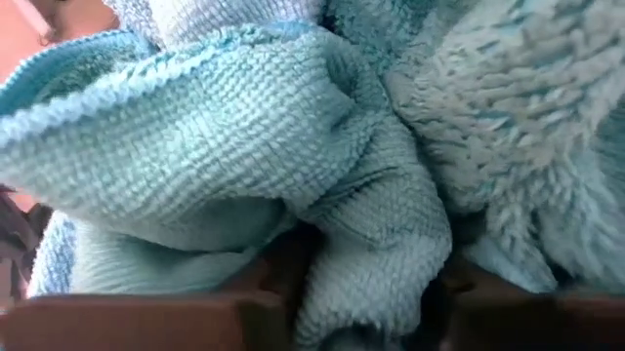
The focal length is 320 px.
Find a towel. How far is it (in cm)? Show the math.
Pixel: (211, 137)
Endpoints: (19, 187), (432, 181)
Size in the image = √((432 - 19)² + (187 - 181)²) = 413 px
Real size ≈ 9.0 cm
Distance = focal length · real size / size in the image = 320 · 9.0 / 413 = 7.0 cm
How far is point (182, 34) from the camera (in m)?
0.087
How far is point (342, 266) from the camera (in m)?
0.071
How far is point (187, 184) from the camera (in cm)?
6.6
